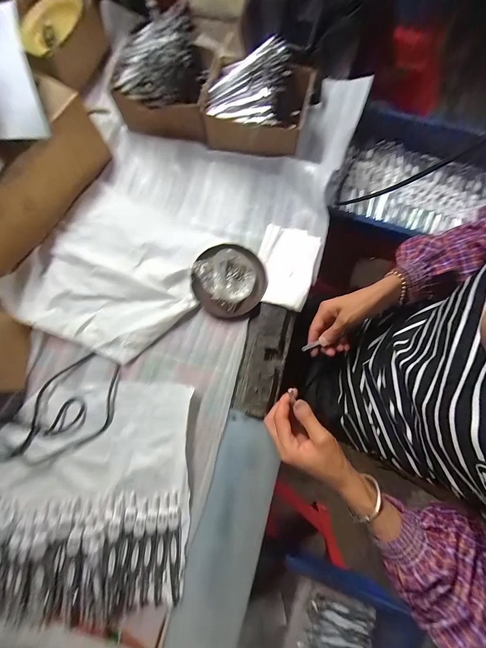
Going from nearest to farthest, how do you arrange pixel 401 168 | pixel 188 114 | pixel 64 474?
pixel 64 474 → pixel 188 114 → pixel 401 168

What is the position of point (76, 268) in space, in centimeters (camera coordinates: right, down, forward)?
(-26.1, -8.7, 39.2)

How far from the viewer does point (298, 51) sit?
42.1 centimetres

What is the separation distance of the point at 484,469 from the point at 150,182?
21.81 inches

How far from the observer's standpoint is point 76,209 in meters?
0.42

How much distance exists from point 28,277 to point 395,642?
0.86 metres

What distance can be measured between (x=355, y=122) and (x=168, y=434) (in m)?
0.62

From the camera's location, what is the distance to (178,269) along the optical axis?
40.7cm

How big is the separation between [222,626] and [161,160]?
678mm

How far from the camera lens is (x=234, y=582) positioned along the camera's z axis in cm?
32.1

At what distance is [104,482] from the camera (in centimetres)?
34.9

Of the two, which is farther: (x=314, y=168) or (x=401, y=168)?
(x=401, y=168)

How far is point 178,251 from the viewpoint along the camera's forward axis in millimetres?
419

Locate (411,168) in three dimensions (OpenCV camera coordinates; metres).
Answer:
(0.403, -0.373, 0.598)

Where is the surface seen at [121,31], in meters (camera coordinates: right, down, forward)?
(-0.223, -0.539, 0.460)

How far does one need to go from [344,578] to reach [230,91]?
0.80 m

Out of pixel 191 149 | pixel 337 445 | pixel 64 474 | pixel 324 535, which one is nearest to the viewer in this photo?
pixel 337 445

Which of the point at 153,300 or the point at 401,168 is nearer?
the point at 153,300

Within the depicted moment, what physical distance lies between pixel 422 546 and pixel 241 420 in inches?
9.35

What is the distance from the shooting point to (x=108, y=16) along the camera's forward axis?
0.44 m

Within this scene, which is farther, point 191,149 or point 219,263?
point 191,149

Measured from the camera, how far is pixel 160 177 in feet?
1.42

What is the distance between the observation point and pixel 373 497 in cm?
28.1
